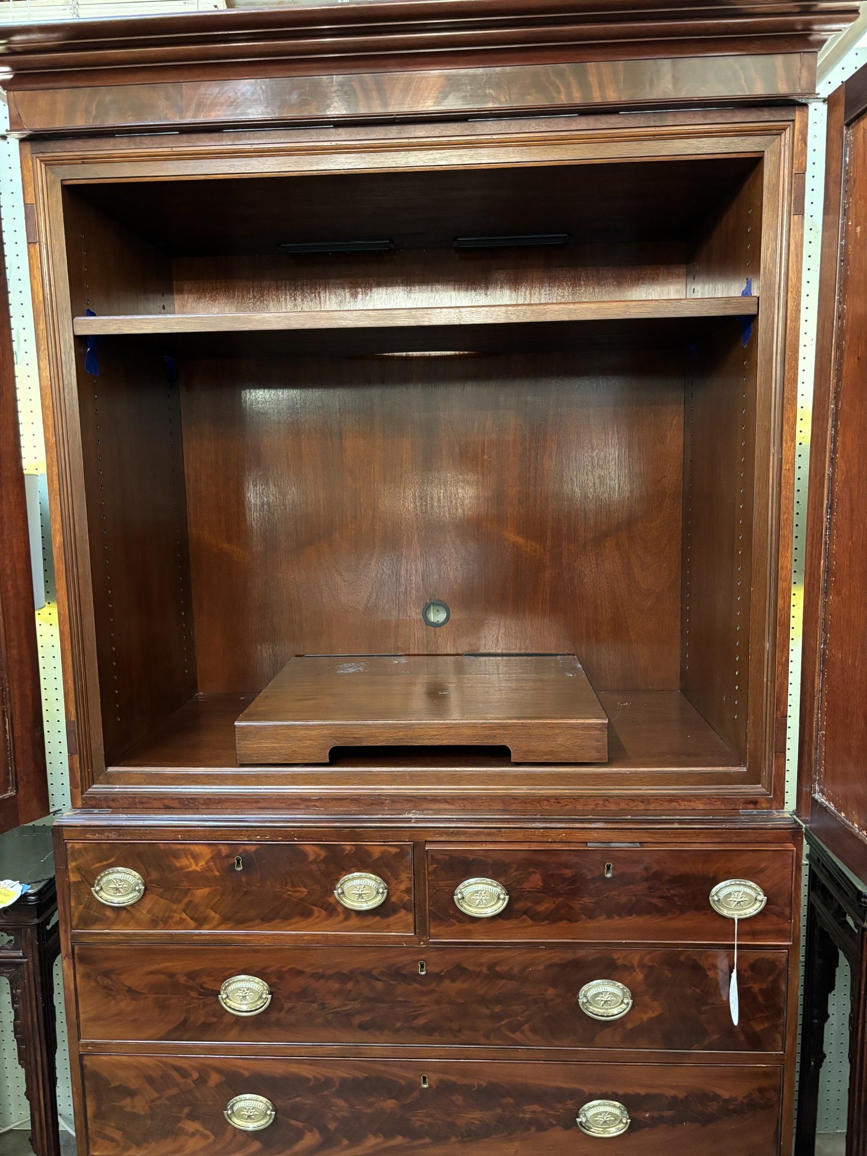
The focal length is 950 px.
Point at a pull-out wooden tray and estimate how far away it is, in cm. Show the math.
Location: (425, 706)
Edge pixels: (245, 710), (599, 706)
Apparent size = sqrt((599 - 245)**2 + (710 - 706)**2) = 354 px
True size ~ 54.3 cm
Distance from the camera = focal length * true size / apparent size = 950 * 54.3 / 354 = 145.7 cm
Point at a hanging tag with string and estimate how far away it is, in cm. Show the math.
Location: (737, 910)
Edge pixels: (733, 1023), (739, 879)
Apparent size = sqrt((739 - 733)**2 + (1023 - 879)**2) = 144 px
True size ~ 20.6 cm
Distance from the camera = focal length * true size / apparent size = 950 * 20.6 / 144 = 135.9 cm
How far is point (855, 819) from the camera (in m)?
1.26
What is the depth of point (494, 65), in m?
1.27
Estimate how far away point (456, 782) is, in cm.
139.3
